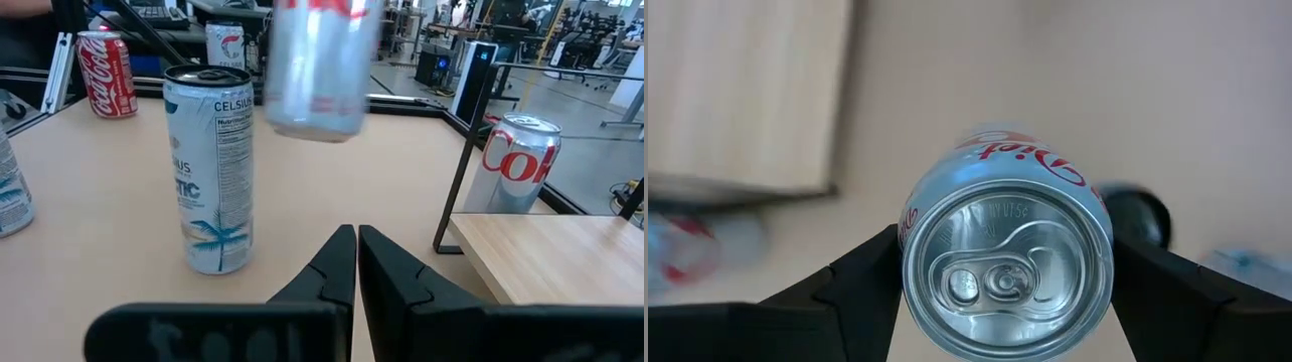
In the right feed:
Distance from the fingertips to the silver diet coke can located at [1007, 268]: 3.3 centimetres.
